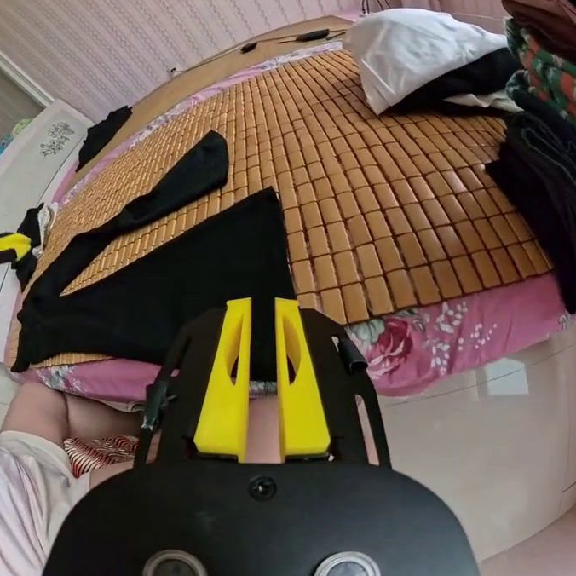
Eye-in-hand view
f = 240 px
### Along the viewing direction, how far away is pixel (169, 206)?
43.9 cm

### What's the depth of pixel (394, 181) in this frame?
30.7 cm

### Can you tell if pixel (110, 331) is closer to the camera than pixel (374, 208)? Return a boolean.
false

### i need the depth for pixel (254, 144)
45.1 cm

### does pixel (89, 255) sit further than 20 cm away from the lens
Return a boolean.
true

